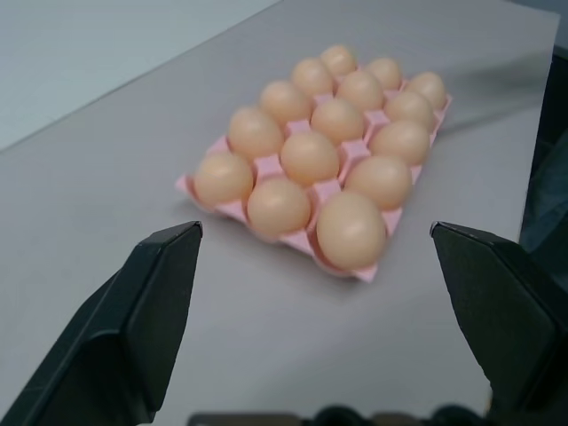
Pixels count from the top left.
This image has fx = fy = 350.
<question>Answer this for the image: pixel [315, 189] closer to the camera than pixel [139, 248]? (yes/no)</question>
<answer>no</answer>
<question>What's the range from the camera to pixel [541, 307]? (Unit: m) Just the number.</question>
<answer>0.062</answer>
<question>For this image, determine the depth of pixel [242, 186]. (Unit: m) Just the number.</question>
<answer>0.215</answer>
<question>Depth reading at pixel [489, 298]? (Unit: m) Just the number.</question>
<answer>0.076</answer>
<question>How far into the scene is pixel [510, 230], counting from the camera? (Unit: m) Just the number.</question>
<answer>0.246</answer>
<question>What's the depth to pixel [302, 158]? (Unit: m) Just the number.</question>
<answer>0.226</answer>
